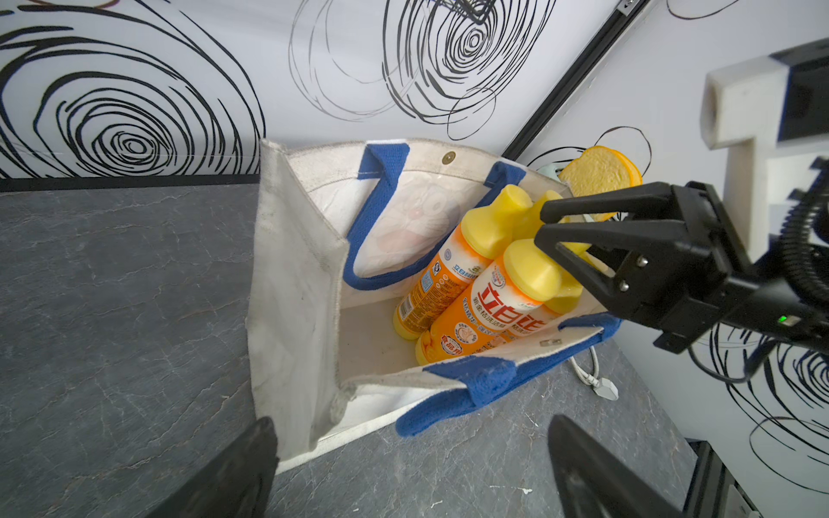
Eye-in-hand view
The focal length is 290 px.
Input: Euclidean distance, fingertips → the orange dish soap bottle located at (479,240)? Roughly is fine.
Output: About 0.20 m.
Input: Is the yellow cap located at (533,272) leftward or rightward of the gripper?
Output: Right.
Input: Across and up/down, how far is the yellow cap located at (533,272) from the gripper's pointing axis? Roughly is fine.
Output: 0.10 m right, then 0.02 m down.
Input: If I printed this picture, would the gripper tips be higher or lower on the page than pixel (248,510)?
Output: Higher.
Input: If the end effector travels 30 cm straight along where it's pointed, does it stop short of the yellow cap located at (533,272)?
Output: No.
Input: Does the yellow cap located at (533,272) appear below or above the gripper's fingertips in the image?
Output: Above.
